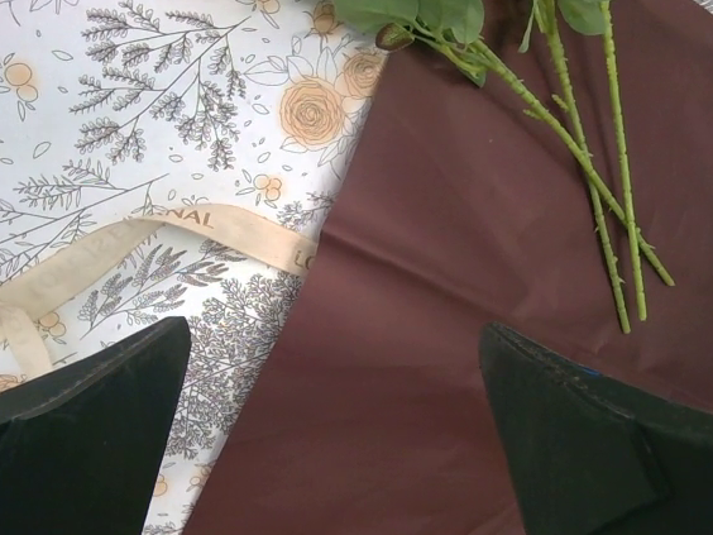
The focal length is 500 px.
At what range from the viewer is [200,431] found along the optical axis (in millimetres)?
298

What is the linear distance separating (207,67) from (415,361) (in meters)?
0.220

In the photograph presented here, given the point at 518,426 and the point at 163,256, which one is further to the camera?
the point at 163,256

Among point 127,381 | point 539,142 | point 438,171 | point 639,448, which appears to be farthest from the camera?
point 539,142

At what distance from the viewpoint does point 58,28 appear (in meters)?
0.252

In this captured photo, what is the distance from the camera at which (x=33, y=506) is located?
7.2 cm

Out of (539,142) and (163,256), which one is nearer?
(163,256)

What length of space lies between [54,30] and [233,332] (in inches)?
7.43

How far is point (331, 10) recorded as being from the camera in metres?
0.292

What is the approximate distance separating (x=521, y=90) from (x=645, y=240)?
6.23 inches

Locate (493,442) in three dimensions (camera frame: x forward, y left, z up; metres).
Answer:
(0.357, -0.098, -0.125)

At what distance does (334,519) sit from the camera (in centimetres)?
32.7

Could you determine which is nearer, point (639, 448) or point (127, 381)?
point (639, 448)

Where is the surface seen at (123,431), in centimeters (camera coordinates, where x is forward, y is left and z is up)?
(10.3, 5.0, -3.5)

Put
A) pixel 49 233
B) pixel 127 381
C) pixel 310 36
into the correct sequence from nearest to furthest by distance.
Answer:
pixel 127 381 < pixel 49 233 < pixel 310 36

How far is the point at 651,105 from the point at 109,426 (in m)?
0.406

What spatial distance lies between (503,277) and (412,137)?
11.4 centimetres

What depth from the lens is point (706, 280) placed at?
0.401 meters

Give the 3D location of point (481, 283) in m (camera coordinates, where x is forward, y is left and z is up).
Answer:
(0.338, -0.084, -0.011)

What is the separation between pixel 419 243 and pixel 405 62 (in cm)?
11.2

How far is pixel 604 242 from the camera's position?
36.4 cm

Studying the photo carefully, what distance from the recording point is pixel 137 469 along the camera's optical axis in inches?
4.33

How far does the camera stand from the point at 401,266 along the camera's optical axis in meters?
0.318
